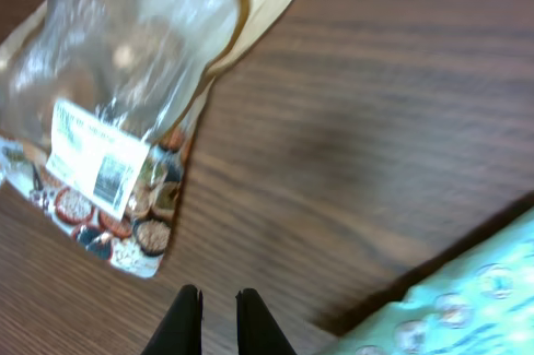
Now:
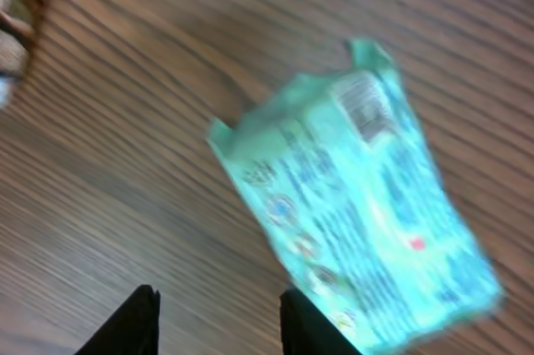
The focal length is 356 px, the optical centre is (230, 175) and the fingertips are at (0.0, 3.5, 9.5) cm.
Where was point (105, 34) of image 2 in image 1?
[232, 206]
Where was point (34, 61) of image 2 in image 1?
[175, 236]
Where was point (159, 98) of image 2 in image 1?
[283, 254]
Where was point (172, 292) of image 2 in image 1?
out of view
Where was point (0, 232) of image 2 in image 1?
out of view
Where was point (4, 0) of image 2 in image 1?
[157, 199]
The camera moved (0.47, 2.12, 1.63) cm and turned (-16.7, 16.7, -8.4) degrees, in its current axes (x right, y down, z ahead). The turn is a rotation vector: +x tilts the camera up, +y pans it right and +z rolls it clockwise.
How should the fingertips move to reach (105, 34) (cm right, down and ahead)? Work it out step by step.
Match in image 1: (232, 206)
Lens distortion: small
Corrected for the turn = (232, 206) rotated by (16.7, -16.7, 8.4) degrees = (127, 92)
Shift in y = 92 - 34 = 58 px
Pixels from centre = 92 - 175 = -83 px
Depth = (focal length * move down - pixels from centre * move ahead) / shift = (356 * 2.12 - (-83) * 1.63) / 58 = (754.72 - (-135.29)) / 58 = 890.01 / 58 = 15.3 cm
Right of the camera = (x - centre x) * depth / focal length = (105 - 230) * 15.3 / 356 = -5.4 cm
Down from the camera = (y - centre y) * depth / focal length = (34 - 175) * 15.3 / 356 = -6.1 cm
Offset = (right, down, depth) - fingertips = (-5.4, -6.1, 15.3) - (0.0, 3.5, 9.5) = (-5.4, -9.6, 5.8) cm
Between the fingers? no
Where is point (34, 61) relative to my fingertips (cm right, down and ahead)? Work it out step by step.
Match in image 1: (175, 236)
Lens distortion: small
Corrected for the turn = (175, 236) rotated by (16.7, -16.7, 8.4) degrees = (59, 114)
Shift in y = 114 - 61 = 53 px
Pixels from centre = 114 - 175 = -61 px
Depth = (focal length * move down - pixels from centre * move ahead) / shift = (356 * 2.12 - (-61) * 1.63) / 53 = (754.72 - (-99.43)) / 53 = 854.15 / 53 = 16.1 cm
Right of the camera = (x - centre x) * depth / focal length = (34 - 230) * 16.1 / 356 = -8.9 cm
Down from the camera = (y - centre y) * depth / focal length = (61 - 175) * 16.1 / 356 = -5.2 cm
Offset = (right, down, depth) - fingertips = (-8.9, -5.2, 16.1) - (0.0, 3.5, 9.5) = (-8.9, -8.7, 6.6) cm
Between the fingers? no
